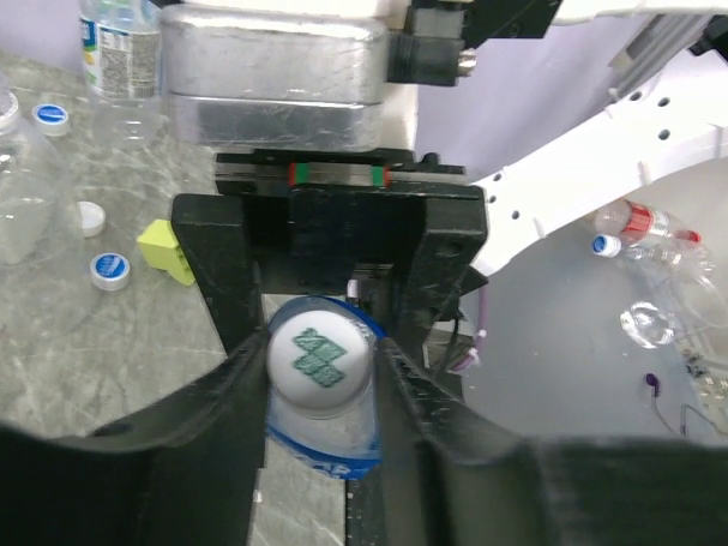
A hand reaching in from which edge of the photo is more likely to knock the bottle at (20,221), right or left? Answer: Left
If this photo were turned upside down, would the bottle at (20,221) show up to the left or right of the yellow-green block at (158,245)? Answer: Right
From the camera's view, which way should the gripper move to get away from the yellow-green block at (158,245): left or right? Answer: Right
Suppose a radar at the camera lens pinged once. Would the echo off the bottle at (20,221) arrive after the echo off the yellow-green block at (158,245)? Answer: No
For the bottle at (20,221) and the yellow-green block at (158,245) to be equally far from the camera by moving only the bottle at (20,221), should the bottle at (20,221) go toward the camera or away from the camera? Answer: Away from the camera
